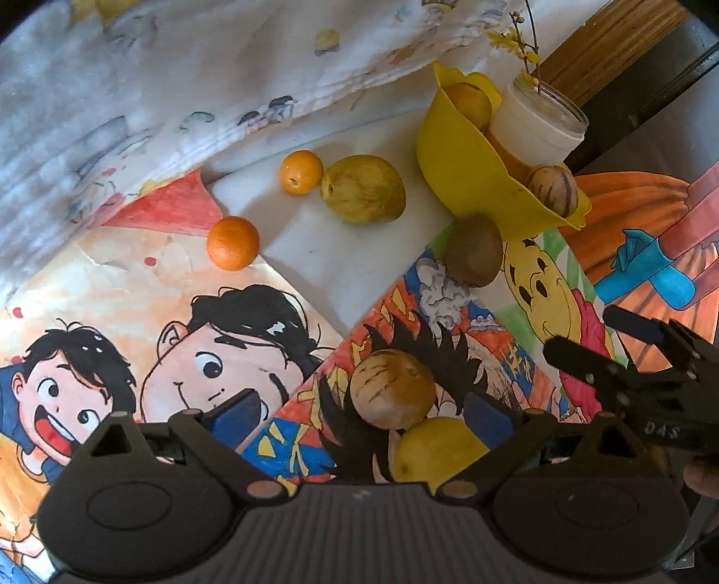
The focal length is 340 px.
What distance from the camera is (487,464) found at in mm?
67

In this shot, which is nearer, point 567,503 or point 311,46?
point 567,503

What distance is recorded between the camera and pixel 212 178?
204 mm

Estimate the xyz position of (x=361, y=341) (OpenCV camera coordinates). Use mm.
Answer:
(-1, 19, 219)

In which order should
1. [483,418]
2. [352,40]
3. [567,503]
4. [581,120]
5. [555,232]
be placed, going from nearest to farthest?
[567,503] → [483,418] → [352,40] → [581,120] → [555,232]

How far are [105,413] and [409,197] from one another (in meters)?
0.29

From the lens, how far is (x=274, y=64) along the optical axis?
125 mm

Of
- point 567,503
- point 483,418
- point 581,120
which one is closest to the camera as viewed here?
point 567,503

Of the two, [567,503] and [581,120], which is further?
[581,120]

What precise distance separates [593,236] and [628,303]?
0.638ft

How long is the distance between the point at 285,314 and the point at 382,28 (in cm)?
18.5

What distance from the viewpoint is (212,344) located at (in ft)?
0.57

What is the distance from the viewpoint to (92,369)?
0.436ft

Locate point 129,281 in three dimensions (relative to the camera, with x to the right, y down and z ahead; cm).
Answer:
(-13.5, -1.8, 15.8)

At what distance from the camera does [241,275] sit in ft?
0.65

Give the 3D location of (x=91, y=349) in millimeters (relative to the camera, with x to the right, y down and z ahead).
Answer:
(-147, 20, 135)

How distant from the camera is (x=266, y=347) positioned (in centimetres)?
18.8

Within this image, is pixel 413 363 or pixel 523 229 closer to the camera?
pixel 413 363

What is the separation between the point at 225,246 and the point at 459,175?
7.76 inches

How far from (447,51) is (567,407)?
14.35 inches

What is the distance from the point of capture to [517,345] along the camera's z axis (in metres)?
0.29

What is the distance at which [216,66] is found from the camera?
0.289 ft

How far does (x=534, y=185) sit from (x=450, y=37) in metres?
0.14
